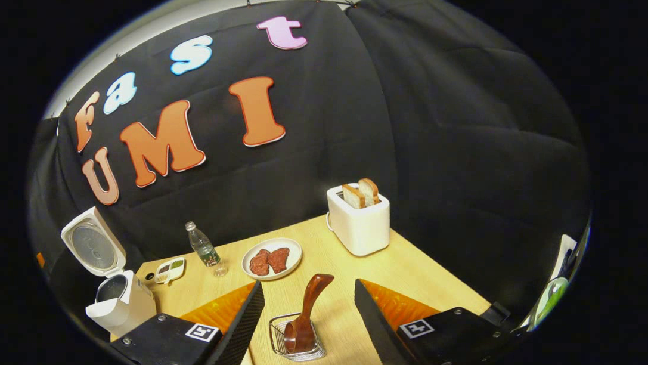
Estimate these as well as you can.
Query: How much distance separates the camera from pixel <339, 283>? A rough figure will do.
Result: 0.40 metres
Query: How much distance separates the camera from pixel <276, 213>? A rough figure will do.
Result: 0.76 metres
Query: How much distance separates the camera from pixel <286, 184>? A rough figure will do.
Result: 0.74 metres
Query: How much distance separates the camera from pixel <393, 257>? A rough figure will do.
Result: 0.44 metres
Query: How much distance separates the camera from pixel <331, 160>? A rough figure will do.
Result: 0.77 metres
